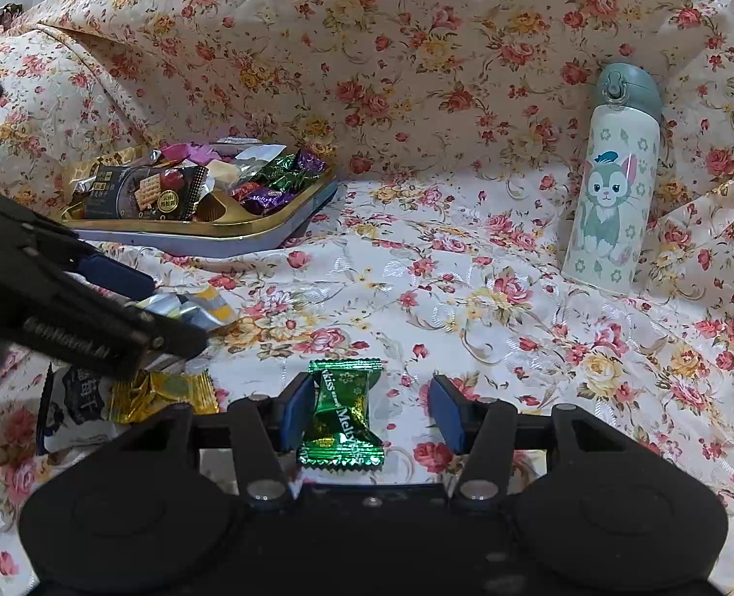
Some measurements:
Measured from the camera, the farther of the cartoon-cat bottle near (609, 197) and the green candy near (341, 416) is the cartoon-cat bottle.
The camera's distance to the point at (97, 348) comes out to 10.5 cm.
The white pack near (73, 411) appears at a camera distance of 11.6 cm.
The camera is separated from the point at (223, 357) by 18.1 cm.
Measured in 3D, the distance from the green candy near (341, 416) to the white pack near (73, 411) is 12.2 cm.
